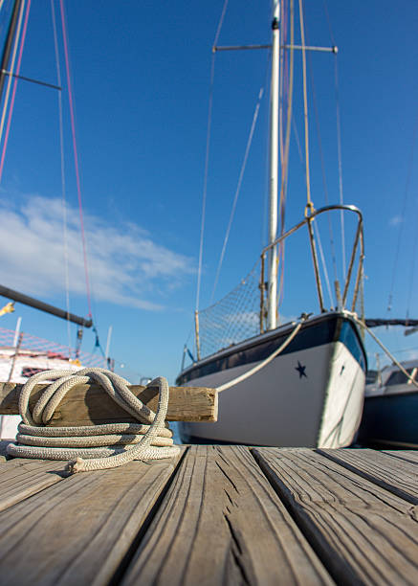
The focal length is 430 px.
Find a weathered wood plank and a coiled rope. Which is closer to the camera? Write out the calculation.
Weathered wood plank: at (223, 529), depth ≈ 40.9 cm
Coiled rope: at (96, 436), depth ≈ 61.0 cm
Depths: 40.9 < 61.0
Answer: weathered wood plank
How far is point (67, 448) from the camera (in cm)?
60.9
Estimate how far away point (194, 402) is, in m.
0.656
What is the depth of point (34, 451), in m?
0.612
